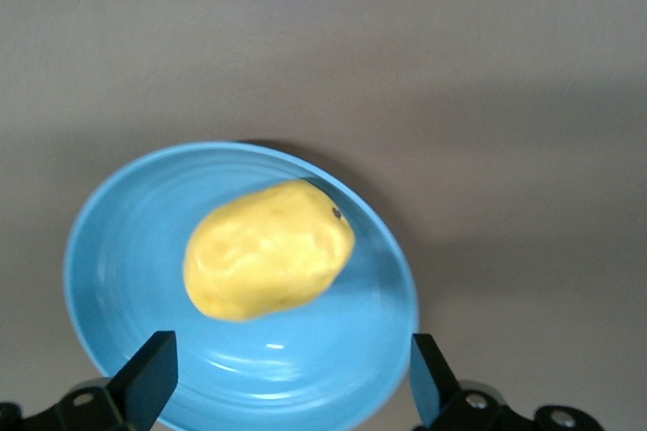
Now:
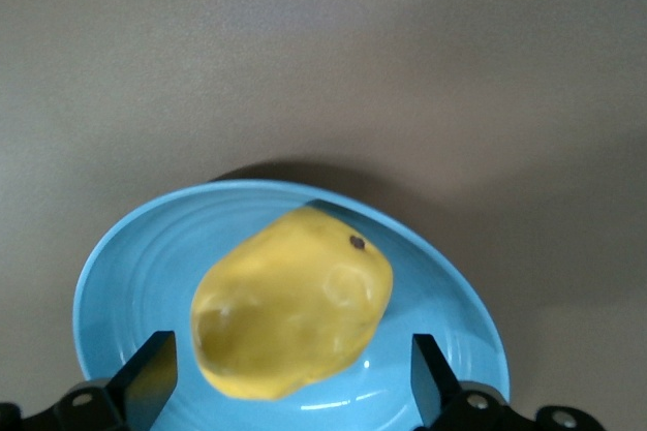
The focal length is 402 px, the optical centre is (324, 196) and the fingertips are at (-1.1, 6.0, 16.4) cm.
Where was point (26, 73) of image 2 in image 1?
[92, 13]
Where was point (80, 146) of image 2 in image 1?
[117, 85]
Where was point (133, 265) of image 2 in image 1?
[136, 198]
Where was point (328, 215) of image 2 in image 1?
[319, 189]
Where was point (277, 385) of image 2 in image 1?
[253, 305]
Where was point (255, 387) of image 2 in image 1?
[234, 305]
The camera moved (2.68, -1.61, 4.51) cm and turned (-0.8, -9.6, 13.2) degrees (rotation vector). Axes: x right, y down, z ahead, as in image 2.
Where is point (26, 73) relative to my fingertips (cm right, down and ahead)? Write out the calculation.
Match in image 1: (92, 13)
Lens distortion: small
Corrected for the turn = (92, 13) rotated by (0.8, 9.6, -13.2) degrees = (141, 68)
Parallax in x = 141 − 26 = 115 px
Pixels from centre = 141 − 324 = -183 px
Depth = (focal length × move right − pixels from centre × move ahead) / parallax = (402 × 2.68 − (-183) × 4.51) / 115 = (1077.36 − (-825.33)) / 115 = 1902.69 / 115 = 16.5 cm
Right of the camera ≈ -12.4 cm
Down from the camera ≈ -5.1 cm
From the fingertips = (right, down, depth) − fingertips = (-12.4, -5.1, 16.5) − (-1.1, 6.0, 16.4) = (-11.3, -11.1, 0.1) cm
Between the fingers? no
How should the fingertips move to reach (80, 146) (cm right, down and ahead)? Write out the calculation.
Match in image 1: (117, 85)
Lens distortion: small
Corrected for the turn = (117, 85) rotated by (0.8, 9.6, -13.2) degrees = (177, 127)
Parallax in x = 177 − 80 = 97 px
Pixels from centre = 177 − 324 = -147 px
Depth = (focal length × move right − pixels from centre × move ahead) / parallax = (402 × 2.68 − (-147) × 4.51) / 97 = (1077.36 − (-662.97)) / 97 = 1740.33 / 97 = 17.9 cm
Right of the camera ≈ -11.0 cm
Down from the camera ≈ -2.3 cm
From the fingertips = (right, down, depth) − fingertips = (-11.0, -2.3, 17.9) − (-1.1, 6.0, 16.4) = (-9.9, -8.3, 1.5) cm
Between the fingers? no
